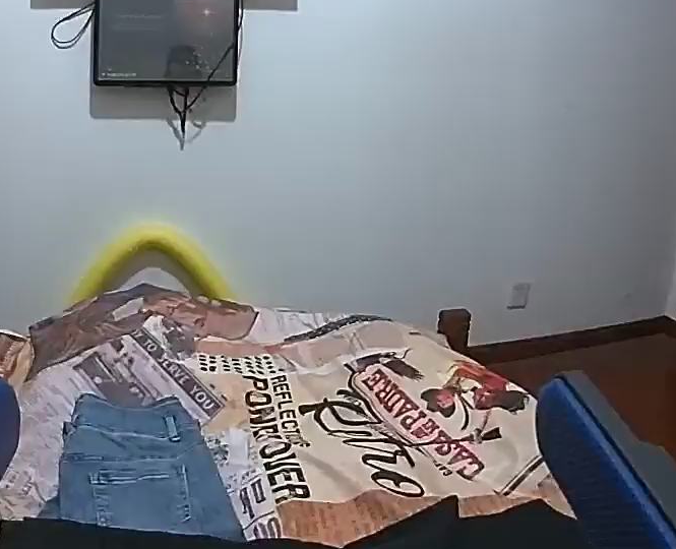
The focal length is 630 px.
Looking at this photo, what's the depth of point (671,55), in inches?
Approximately 83.4 in.
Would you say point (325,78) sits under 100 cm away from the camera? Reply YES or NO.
NO.
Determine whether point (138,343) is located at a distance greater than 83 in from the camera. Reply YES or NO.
NO.
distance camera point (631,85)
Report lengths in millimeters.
2095 mm from the camera.
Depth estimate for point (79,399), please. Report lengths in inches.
About 31.6 in from the camera.
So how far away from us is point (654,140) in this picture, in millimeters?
That's 2202 mm.
